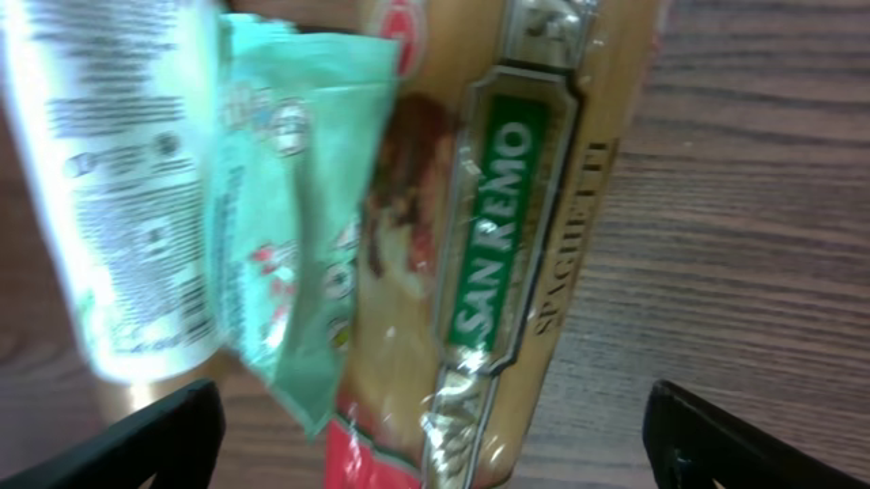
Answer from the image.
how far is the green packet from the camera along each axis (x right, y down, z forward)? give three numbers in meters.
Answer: [-0.031, -0.041, 0.111]
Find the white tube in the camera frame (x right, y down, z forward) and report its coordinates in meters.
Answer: [-0.087, -0.050, 0.119]
